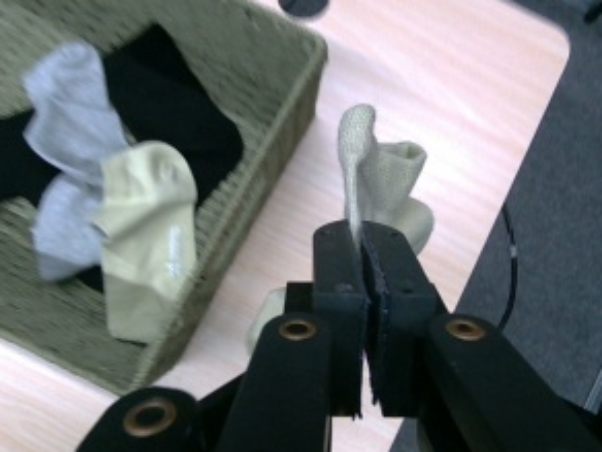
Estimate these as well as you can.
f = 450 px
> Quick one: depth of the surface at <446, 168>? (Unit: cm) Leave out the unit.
40.5
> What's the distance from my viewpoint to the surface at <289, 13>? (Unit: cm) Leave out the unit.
41.6
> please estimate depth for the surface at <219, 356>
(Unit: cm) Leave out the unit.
38.9
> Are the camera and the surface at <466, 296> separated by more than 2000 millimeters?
No
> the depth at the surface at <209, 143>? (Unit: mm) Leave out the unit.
386
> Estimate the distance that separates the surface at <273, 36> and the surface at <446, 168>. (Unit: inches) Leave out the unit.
7.7
